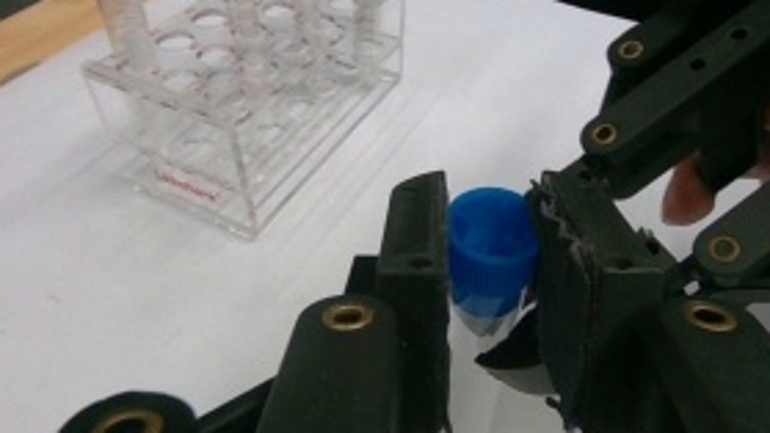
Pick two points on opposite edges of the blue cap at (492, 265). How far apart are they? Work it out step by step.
Actual span ~ 2.1 cm
Edge pixels: (492, 188), (492, 315)
Span in the image = 315 - 188 = 127 px
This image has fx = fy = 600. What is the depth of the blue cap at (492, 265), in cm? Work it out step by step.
Depth = focal length * actual span / span in the image = 600 * 2.1 / 127 = 9.9 cm
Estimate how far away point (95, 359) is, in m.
0.242
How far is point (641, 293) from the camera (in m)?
0.073
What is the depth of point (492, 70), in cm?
40.4
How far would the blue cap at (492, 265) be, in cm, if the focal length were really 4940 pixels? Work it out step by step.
Depth = focal length * actual span / span in the image = 4940 * 2.1 / 127 = 81.7 cm
